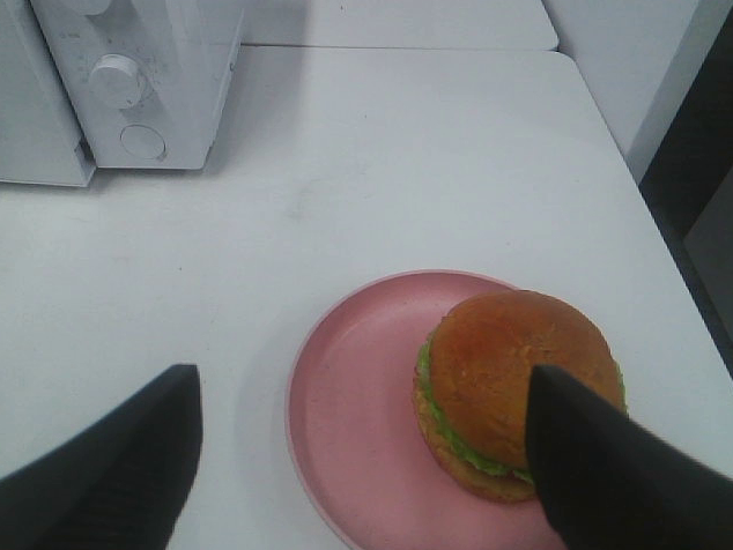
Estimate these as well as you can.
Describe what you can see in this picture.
A burger with lettuce sits on a pink plate on a white surface, with a light grey panel with round knobs behind it and two dark gripper fingers in the foreground.
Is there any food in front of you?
Yes, there is a burger.
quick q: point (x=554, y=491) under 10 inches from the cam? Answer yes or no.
yes
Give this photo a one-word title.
Burger
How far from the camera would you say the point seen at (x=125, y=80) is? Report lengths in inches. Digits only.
16.8
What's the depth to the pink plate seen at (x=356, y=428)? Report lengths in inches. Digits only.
14.7
